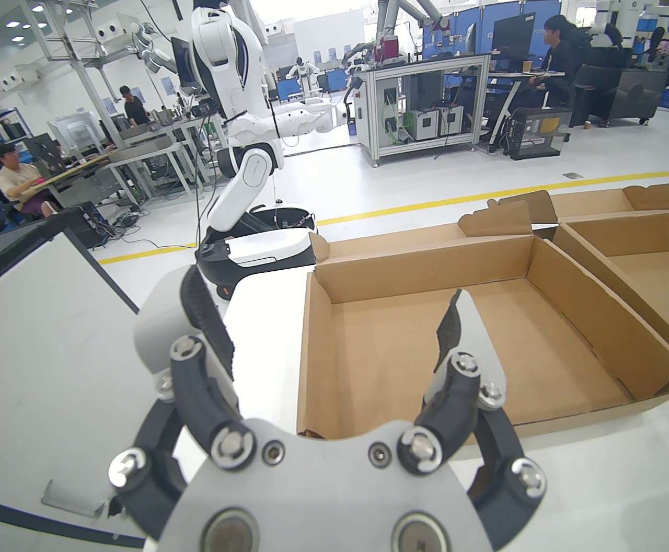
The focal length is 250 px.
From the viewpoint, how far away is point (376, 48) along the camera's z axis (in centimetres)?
247.3

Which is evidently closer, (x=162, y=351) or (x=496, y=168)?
(x=162, y=351)

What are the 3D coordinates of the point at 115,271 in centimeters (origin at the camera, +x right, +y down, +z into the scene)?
(-182.8, -6.6, 209.8)

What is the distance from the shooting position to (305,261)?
1.325 metres

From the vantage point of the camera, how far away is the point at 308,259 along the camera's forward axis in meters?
1.326

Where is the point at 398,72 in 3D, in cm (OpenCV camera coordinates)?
(69.7, -198.0, 230.1)

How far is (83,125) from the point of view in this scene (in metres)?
2.821

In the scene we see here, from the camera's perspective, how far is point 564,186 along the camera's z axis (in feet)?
6.125

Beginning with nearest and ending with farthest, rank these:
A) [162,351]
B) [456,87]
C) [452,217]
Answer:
1. [162,351]
2. [452,217]
3. [456,87]

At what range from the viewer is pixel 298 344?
1.169 feet

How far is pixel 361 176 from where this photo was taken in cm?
258.4

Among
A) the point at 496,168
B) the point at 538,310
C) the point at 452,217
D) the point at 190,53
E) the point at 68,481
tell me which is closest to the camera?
the point at 538,310

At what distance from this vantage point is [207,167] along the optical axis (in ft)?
11.331

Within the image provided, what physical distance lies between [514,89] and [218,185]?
136.27 inches

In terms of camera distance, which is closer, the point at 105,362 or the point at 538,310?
the point at 538,310

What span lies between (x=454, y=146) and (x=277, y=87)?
3.536m

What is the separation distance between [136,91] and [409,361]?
5.943 m

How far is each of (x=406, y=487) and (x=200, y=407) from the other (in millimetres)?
53

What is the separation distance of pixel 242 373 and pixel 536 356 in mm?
354

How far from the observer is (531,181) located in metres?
2.003

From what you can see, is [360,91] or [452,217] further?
[360,91]

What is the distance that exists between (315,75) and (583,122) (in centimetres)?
415.4

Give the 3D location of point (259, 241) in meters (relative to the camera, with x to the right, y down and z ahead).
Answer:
(-0.352, -0.200, 1.340)
